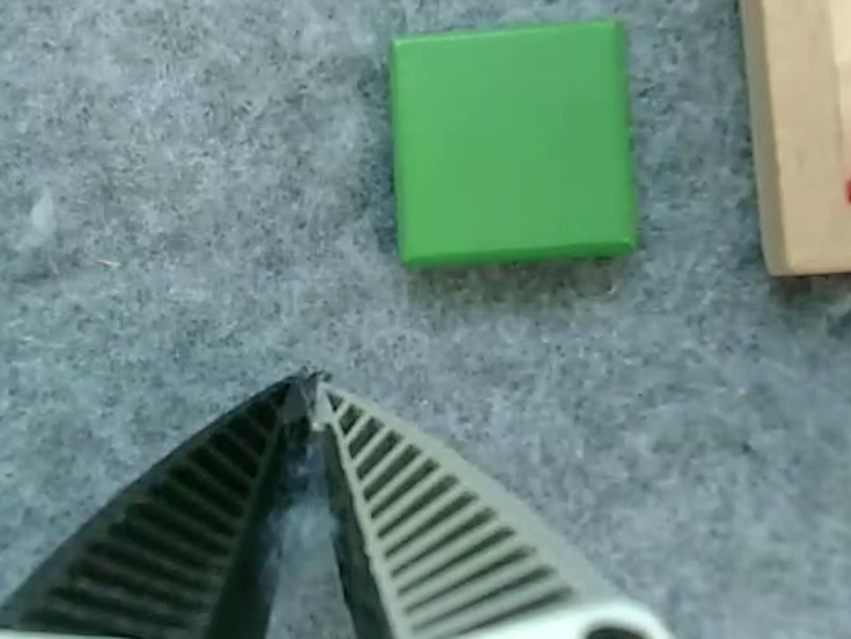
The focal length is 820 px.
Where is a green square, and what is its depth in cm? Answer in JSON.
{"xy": [513, 165], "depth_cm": 12.2}
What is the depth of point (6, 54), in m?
0.14
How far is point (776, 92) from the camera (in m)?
0.12
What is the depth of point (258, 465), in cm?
10.7
